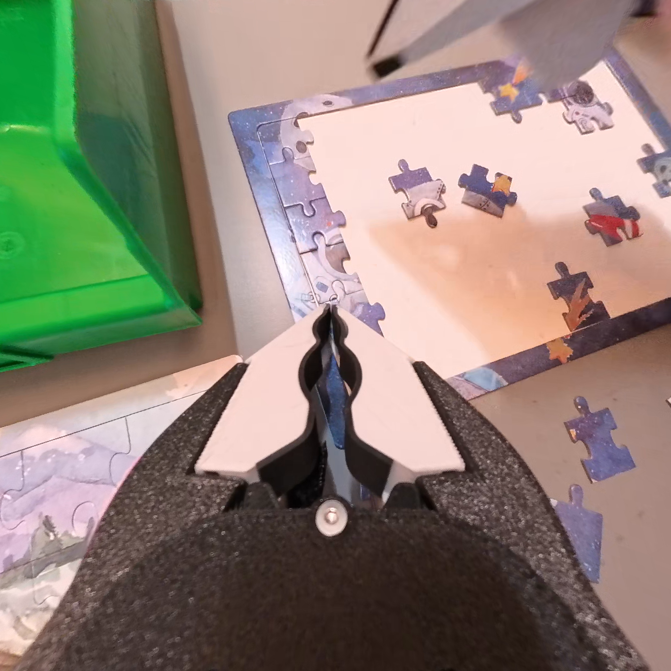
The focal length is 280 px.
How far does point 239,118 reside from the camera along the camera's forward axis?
0.594 feet

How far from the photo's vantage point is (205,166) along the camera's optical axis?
0.17 metres

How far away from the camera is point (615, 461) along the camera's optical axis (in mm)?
149

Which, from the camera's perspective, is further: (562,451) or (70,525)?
(562,451)

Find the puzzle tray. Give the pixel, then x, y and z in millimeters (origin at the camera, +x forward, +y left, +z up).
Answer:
(250,174), at (173, 52, 99)

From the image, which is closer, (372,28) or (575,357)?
(575,357)

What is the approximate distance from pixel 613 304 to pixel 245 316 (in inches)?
8.59

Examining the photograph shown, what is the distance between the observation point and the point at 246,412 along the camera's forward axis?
0.253 feet

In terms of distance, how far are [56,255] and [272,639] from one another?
200 millimetres

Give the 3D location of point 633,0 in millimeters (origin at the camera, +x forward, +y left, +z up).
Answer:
(84, -88, 100)

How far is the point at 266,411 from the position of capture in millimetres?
77

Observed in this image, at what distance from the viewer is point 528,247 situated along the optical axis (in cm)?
17.6

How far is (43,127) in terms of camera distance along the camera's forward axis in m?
0.17

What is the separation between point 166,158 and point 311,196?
77 mm

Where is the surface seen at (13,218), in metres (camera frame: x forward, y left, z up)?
(0.154, 0.176, 0.064)

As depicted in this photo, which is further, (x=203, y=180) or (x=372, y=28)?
(x=372, y=28)

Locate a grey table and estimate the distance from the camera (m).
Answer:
(254, 43), 0.196 m

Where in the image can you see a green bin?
[72,181]

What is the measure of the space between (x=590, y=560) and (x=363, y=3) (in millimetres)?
383

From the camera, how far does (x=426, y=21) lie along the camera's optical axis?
0.09 meters
